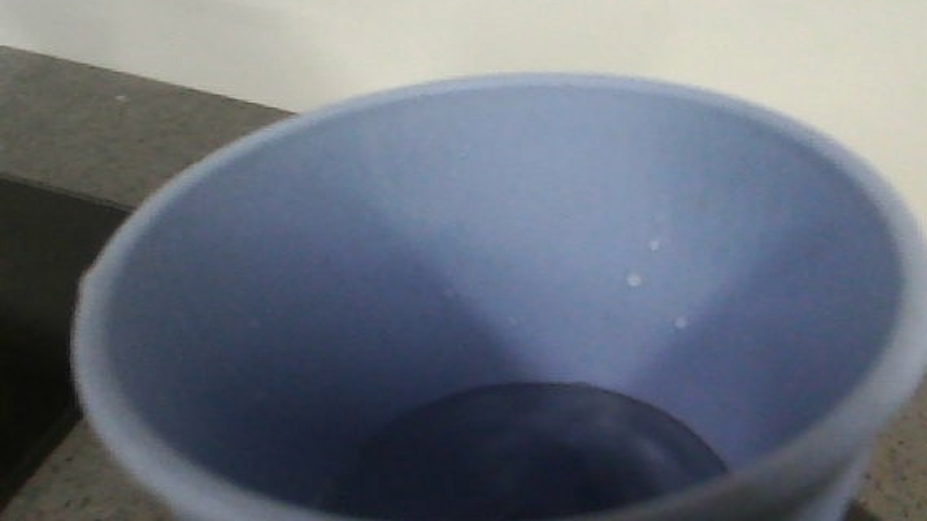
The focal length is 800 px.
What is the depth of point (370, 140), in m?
0.121
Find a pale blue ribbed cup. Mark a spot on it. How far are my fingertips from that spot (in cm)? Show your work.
Where the fingertips would meet: at (532, 517), depth ≈ 11.7 cm
Pale blue ribbed cup: at (668, 245), depth ≈ 13.1 cm
Forward = object depth − fingertip depth = 13.1 − 11.7 = 1.4 cm
Right of the fingertips ≈ 2.2 cm
Down from the fingertips ≈ -4.1 cm
Distance = √(forward² + right² + down²) = √(1.4² + 2.2² + (-4.1)²) = 4.9 cm
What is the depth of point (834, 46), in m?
0.323
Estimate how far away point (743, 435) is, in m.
0.126
